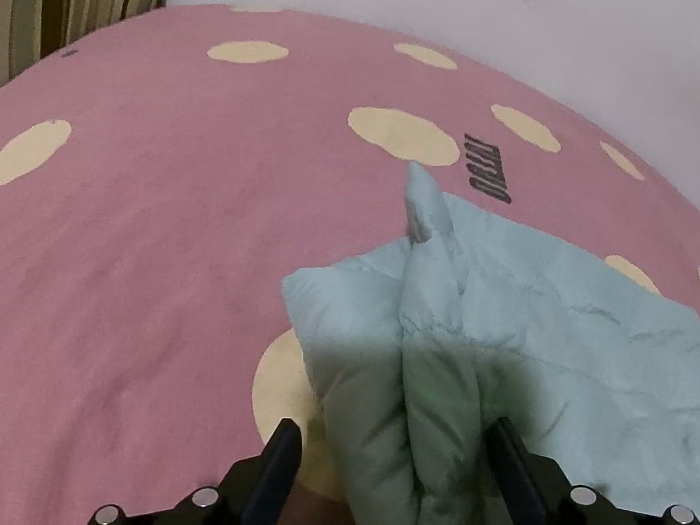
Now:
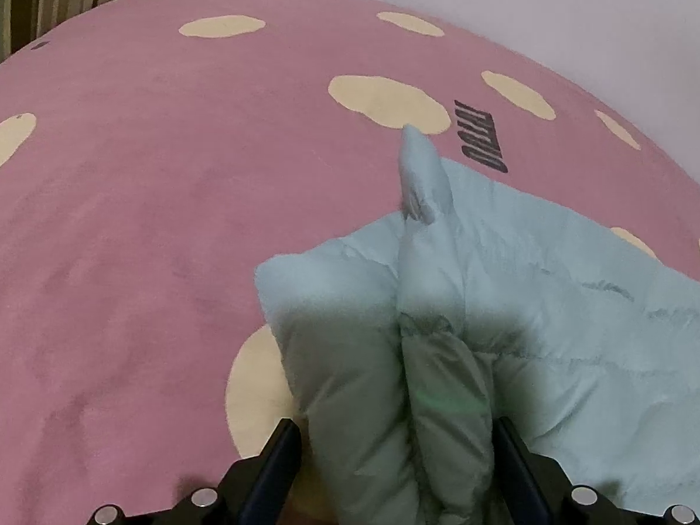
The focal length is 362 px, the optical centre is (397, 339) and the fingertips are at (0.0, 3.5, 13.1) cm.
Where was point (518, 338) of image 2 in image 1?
[508, 348]
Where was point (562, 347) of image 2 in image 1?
[549, 360]
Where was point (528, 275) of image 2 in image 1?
[520, 295]
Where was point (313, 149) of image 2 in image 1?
[334, 177]
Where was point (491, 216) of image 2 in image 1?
[488, 242]
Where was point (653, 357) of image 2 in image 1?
[641, 376]
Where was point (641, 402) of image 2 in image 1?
[627, 416]
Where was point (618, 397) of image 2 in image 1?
[604, 409]
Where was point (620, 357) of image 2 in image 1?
[604, 373]
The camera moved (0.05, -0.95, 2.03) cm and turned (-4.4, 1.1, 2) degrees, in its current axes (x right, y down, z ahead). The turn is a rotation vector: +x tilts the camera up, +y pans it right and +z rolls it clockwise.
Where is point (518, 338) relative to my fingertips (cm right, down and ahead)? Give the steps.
In image 1: (508, 348)
Lens distortion: small
Corrected for the turn = (508, 348) rotated by (4.4, -1.1, -2) degrees = (500, 316)
Shift in y = 316 - 338 = -22 px
Pixels from centre = 316 - 339 = -23 px
Depth = (focal length · move down - pixels from centre · move ahead) / shift = (362 · (-0.95) - (-23) · 2.03) / (-22) = (-343.9 - (-46.69)) / (-22) = -297.21 / (-22) = 13.5 cm
Right of the camera ≈ 4.7 cm
Down from the camera ≈ 0.0 cm
From the fingertips = (right, down, depth) - fingertips = (4.7, 0.0, 13.5) - (0.0, 3.5, 13.1) = (4.7, -3.5, 0.4) cm
Between the fingers? no
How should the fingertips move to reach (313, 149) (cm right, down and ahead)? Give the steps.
In image 1: (334, 177)
Lens distortion: too large to triangulate
Depth by eye ≈ 19.8 cm
Right of the camera ≈ -5.2 cm
Down from the camera ≈ -11.8 cm
From the fingertips = (right, down, depth) - fingertips = (-5.2, -11.8, 19.8) - (0.0, 3.5, 13.1) = (-5.2, -15.3, 6.7) cm
Between the fingers? no
